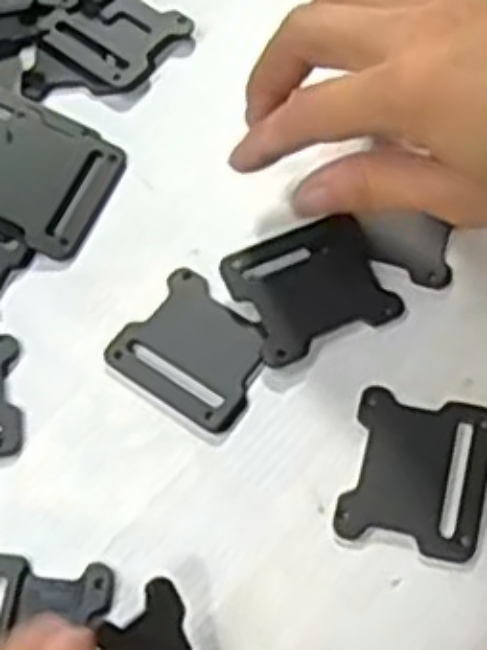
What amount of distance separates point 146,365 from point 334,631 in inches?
4.19

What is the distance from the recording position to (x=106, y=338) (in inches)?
14.70

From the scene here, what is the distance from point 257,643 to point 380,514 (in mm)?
53

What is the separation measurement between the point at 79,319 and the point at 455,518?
0.14 m

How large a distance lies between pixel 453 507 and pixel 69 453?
123 mm

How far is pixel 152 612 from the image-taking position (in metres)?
0.30

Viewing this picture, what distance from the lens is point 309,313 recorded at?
0.37 metres

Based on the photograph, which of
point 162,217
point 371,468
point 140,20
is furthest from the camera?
point 140,20

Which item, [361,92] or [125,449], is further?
[125,449]

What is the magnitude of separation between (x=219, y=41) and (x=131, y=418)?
6.46 inches

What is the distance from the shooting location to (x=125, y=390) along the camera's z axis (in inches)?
14.30

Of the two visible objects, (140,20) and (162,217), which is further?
(140,20)

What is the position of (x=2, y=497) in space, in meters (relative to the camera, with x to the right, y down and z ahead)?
(-0.075, 0.054, 0.350)

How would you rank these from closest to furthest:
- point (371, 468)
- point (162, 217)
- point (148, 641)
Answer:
point (148, 641)
point (371, 468)
point (162, 217)

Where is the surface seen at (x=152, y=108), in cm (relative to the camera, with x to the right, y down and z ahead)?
(-3.5, -8.3, 42.0)

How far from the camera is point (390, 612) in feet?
1.05

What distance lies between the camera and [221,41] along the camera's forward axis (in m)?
0.43

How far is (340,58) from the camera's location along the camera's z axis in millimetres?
334

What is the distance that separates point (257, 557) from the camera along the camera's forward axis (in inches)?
13.10

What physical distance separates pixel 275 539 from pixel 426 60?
0.15 m

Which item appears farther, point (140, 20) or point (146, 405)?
point (140, 20)

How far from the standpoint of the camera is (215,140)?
1.340 ft

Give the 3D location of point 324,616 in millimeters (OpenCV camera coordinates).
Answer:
(24, 86, 323)
